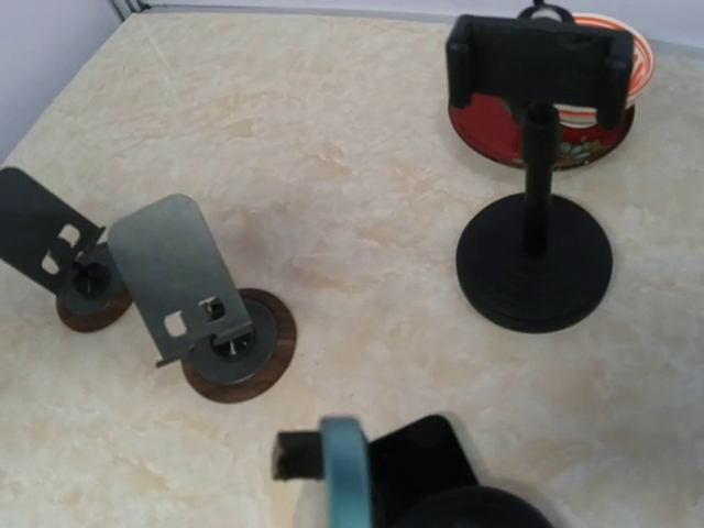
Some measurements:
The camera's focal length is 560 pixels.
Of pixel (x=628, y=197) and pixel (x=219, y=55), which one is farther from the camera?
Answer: pixel (x=219, y=55)
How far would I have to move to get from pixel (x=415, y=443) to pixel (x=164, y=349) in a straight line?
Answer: 175 mm
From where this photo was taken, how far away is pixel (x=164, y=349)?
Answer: 362 mm
